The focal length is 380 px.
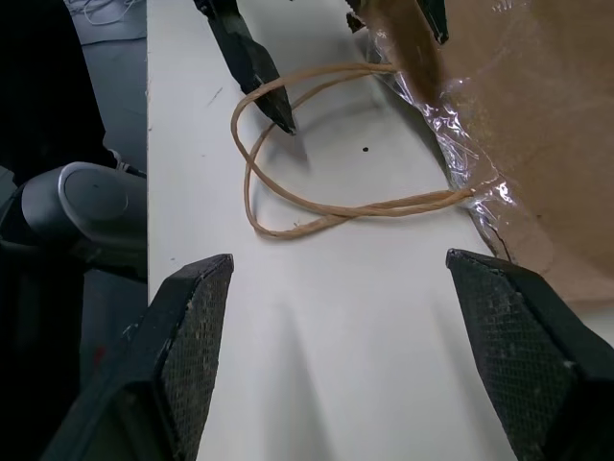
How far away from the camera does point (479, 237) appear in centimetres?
19.3

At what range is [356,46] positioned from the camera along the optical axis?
27.2 centimetres

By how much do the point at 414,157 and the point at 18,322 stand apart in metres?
0.295

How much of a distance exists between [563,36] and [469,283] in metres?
0.176

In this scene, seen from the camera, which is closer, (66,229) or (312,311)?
(312,311)

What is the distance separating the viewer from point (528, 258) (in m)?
0.168

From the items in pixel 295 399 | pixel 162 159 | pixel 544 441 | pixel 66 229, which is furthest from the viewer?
pixel 66 229

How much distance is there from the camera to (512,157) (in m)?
0.184

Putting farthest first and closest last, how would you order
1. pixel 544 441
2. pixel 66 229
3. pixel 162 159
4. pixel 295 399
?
pixel 66 229, pixel 162 159, pixel 295 399, pixel 544 441

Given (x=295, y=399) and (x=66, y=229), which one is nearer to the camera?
(x=295, y=399)

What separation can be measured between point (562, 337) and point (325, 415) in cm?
12.2

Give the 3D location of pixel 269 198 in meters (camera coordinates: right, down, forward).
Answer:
(-0.017, -0.018, 0.219)

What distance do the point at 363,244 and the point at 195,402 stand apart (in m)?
0.140

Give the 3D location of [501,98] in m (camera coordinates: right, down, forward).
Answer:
(0.105, -0.068, 0.194)

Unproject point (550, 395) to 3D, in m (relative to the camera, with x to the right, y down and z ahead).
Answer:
(0.041, 0.027, 0.061)

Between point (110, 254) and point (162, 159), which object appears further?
point (110, 254)

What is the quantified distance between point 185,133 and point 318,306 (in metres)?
0.146

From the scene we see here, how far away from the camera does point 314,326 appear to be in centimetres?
18.1

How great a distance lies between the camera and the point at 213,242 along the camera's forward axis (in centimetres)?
20.9

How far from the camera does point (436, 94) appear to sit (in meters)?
0.209

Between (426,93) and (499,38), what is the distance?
0.152 feet

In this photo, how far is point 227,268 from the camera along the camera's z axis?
0.333 feet

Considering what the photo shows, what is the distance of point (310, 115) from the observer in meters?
0.246
